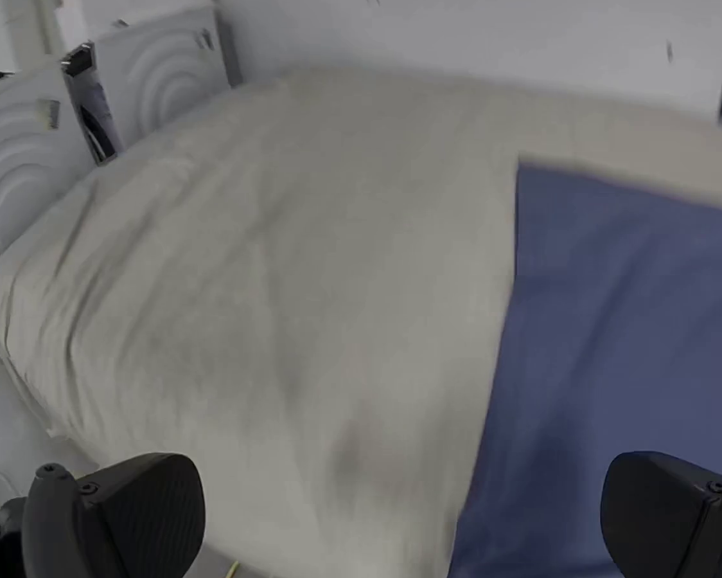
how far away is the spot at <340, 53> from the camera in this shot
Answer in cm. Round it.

114 cm

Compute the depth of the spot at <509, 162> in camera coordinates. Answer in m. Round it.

0.49 m

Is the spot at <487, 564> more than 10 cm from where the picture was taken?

yes

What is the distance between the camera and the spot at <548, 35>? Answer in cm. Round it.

83 cm

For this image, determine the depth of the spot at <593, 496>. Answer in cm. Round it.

18 cm

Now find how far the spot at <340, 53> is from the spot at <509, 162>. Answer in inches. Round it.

39 in

